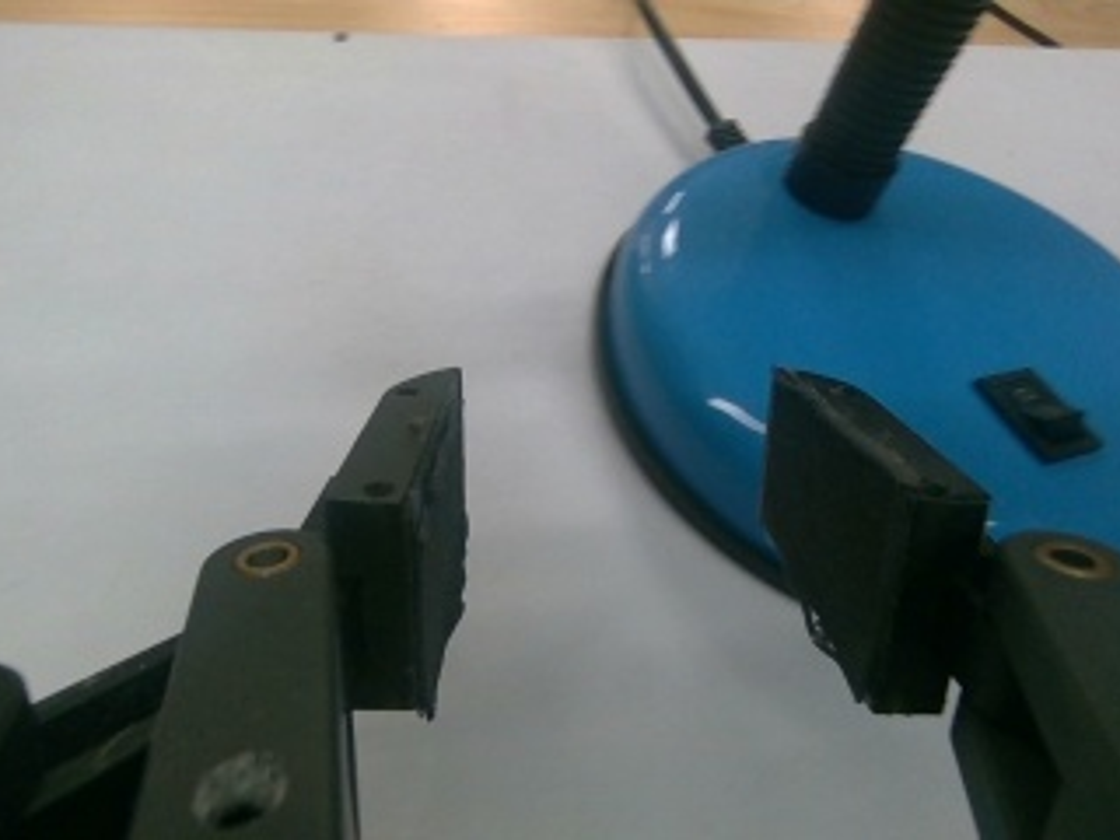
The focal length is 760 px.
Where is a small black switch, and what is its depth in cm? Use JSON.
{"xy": [1034, 407], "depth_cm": 14.6}
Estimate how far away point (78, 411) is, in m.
0.15
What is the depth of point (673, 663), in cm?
13.4
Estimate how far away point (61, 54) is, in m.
0.23
